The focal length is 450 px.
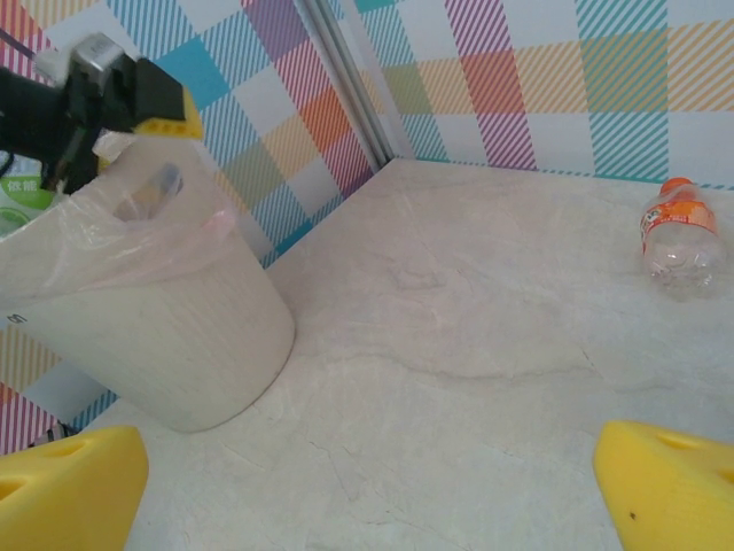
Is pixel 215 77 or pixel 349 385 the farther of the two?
pixel 215 77

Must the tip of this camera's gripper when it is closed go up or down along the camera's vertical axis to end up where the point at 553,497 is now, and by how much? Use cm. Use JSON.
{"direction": "down", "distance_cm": 12.8}

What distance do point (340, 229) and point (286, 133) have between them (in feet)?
0.66

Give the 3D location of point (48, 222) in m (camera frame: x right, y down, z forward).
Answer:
(-0.241, -0.042, 0.343)

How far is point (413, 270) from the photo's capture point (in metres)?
0.59

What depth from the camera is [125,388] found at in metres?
0.47

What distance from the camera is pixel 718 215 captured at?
0.45 meters

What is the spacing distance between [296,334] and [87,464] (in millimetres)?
526

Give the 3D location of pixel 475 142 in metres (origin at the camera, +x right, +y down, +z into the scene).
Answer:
(0.182, -0.214, 0.717)

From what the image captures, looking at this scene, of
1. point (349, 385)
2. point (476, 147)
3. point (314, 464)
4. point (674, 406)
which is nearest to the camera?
point (674, 406)

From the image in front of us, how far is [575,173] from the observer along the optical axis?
2.028 ft

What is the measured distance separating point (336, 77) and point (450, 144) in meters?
0.25

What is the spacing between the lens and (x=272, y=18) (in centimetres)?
72.6

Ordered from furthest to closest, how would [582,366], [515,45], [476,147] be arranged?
[476,147]
[515,45]
[582,366]

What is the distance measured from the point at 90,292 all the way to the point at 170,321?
0.245 feet

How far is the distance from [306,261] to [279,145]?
0.732 ft

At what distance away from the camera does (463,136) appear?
0.73 metres

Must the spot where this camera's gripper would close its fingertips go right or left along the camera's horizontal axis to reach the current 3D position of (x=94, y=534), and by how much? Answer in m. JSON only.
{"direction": "left", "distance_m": 0.048}

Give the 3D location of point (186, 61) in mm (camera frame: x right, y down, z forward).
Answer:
(-260, -320, 665)

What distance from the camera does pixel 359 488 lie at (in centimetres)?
40.0

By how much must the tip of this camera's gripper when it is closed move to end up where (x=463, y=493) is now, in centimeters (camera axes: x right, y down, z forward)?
(8.1, 13.8, 26.7)

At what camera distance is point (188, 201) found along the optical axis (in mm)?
415

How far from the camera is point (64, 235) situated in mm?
352

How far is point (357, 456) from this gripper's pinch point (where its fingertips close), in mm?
359

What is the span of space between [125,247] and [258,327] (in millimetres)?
179

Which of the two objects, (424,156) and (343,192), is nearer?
(424,156)

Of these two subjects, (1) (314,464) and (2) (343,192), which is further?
(2) (343,192)
